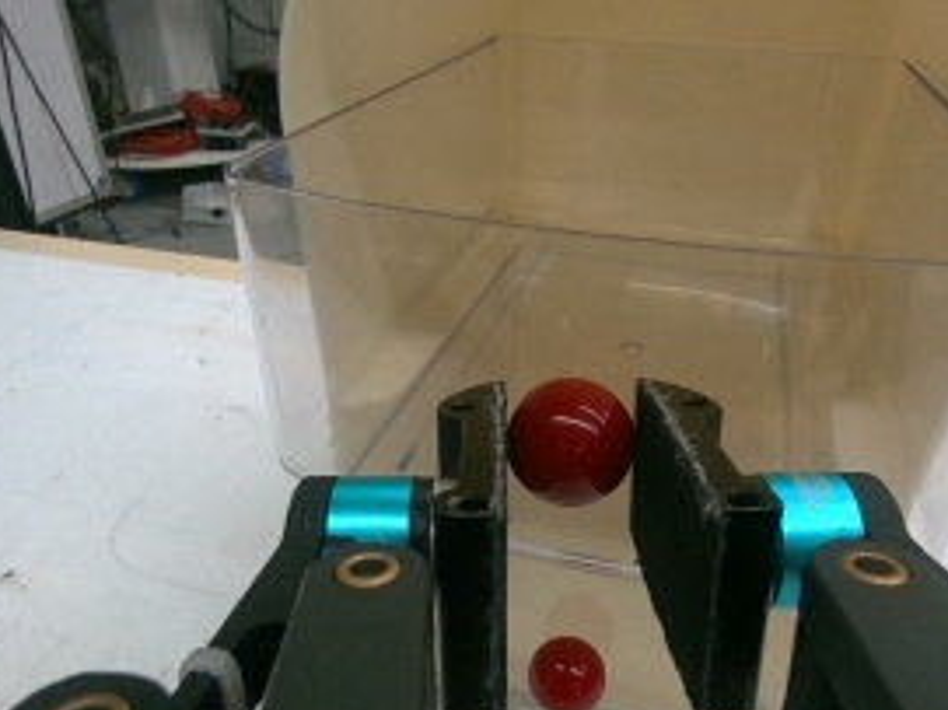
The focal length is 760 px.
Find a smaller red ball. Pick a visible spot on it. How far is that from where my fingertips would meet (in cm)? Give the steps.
Where the fingertips would meet: pixel (552, 463), depth ~ 11.2 cm
Smaller red ball: pixel (564, 676), depth ~ 16.4 cm
Forward = object depth - fingertip depth = 16.4 - 11.2 = 5.2 cm
Right of the fingertips ~ 0.7 cm
Down from the fingertips ~ 4.9 cm
Straight-line distance = sqrt(forward**2 + right**2 + down**2) = sqrt(5.2**2 + 0.7**2 + 4.9**2) = 7.2 cm
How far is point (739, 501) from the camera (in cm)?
7.9
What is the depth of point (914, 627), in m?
0.060
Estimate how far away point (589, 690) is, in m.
0.164
